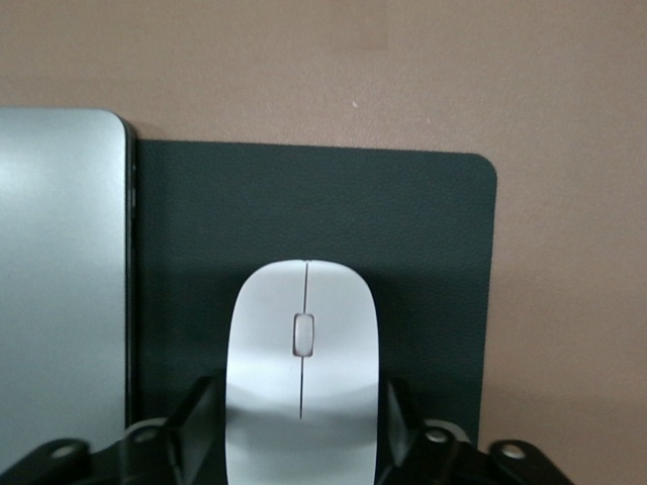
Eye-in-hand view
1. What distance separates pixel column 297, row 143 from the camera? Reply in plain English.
In camera coordinates, pixel column 297, row 143 has a depth of 6.4 in.
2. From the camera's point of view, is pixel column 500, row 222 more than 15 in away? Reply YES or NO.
NO
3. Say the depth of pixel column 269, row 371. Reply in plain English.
The range from the camera to pixel column 269, row 371 is 5.7 in.
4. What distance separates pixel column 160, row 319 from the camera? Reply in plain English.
The estimated depth of pixel column 160, row 319 from the camera is 6.5 in.
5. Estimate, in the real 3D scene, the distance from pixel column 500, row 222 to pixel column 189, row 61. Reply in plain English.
Pixel column 500, row 222 and pixel column 189, row 61 are 5.8 in apart.
